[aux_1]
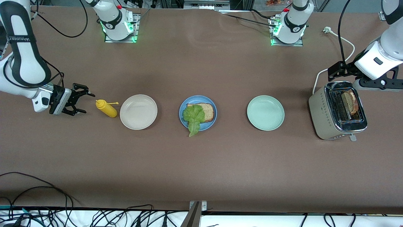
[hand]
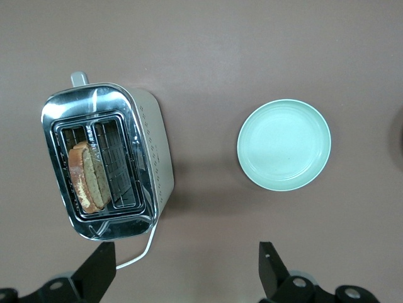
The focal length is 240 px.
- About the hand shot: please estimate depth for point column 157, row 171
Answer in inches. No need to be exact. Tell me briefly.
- Roughly 16 in.
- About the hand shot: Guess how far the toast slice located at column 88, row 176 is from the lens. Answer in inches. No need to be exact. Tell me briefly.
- 14 in, roughly.
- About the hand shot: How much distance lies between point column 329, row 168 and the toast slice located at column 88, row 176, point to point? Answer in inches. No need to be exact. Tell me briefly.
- 19 in
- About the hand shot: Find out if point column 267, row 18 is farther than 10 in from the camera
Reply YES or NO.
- YES
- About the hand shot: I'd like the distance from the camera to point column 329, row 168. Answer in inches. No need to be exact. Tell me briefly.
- Depth: 22 in.
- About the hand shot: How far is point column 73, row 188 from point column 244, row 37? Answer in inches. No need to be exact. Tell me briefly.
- Somewhere around 17 in.
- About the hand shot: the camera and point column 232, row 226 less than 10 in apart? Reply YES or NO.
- NO
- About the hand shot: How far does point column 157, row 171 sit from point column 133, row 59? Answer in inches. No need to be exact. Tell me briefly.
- Looks like 10 in.
